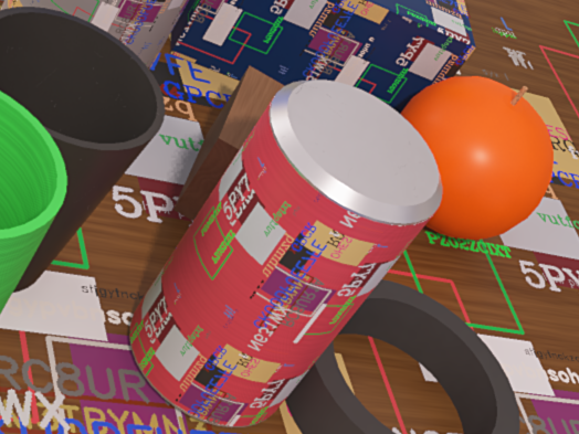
The box at (328, 21) is at a depth of 25.9 in.
In camera coordinates, the can at (284, 252) has a depth of 17.9 in.
From the can at (284, 252) to pixel (375, 10) it is 9.1 in.
Looking through the camera, pixel (566, 384) is about 25.2 in away.
Between pixel (9, 431) and pixel (375, 10), the one closer to the camera is pixel (9, 431).
